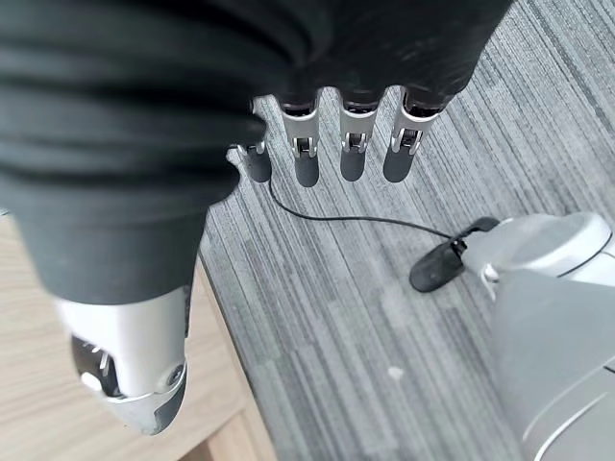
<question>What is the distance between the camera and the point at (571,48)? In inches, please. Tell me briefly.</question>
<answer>The distance between the lens and the point at (571,48) is 20.7 inches.</answer>
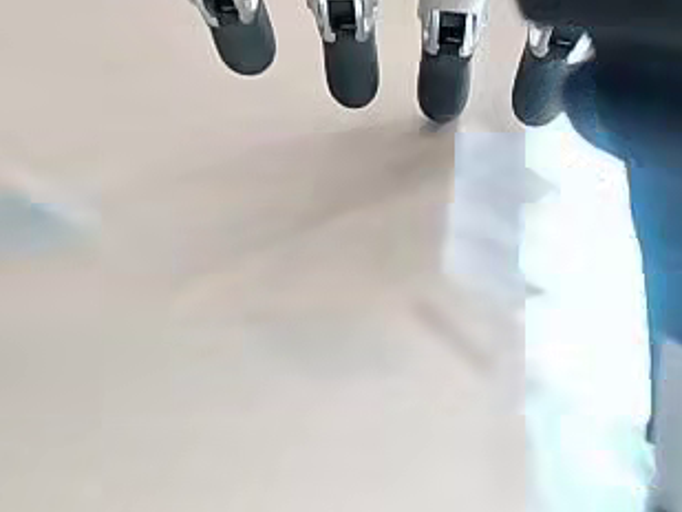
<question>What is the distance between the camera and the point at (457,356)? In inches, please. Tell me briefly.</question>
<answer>The distance between the lens and the point at (457,356) is 22.8 inches.</answer>
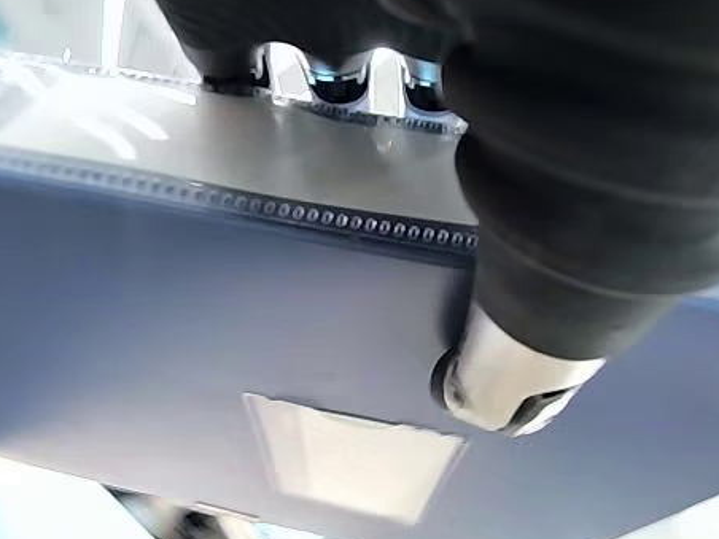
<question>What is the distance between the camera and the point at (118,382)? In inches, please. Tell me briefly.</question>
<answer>The distance between the lens and the point at (118,382) is 6.5 inches.</answer>
